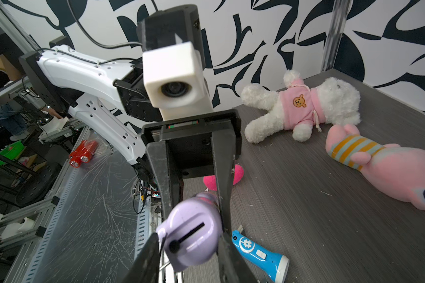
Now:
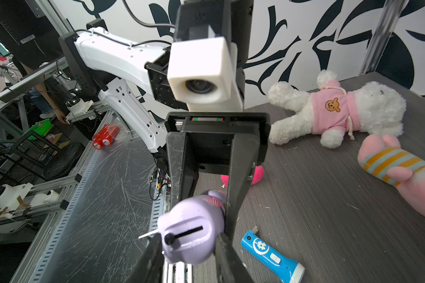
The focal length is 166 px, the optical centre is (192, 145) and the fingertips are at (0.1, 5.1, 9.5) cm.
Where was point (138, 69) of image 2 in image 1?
[107, 86]
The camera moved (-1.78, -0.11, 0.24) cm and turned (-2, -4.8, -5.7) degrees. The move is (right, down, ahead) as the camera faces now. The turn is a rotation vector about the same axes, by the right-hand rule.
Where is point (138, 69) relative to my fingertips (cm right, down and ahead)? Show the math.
Match in image 1: (107, 86)
Lens distortion: small
Corrected for the turn = (107, 86) rotated by (2, 4.8, 5.7) degrees = (129, 74)
Shift in x = 129 - 138 = -9 px, too small to triangulate
Depth ≈ 27.5 cm
Right of the camera ≈ -9.0 cm
Down from the camera ≈ -11.8 cm
From the fingertips = (right, down, depth) - fingertips = (-9.0, -11.8, 27.5) - (0.1, 5.1, 9.5) = (-9.1, -16.9, 18.0) cm
If I closed now, would that point be between the fingertips? no
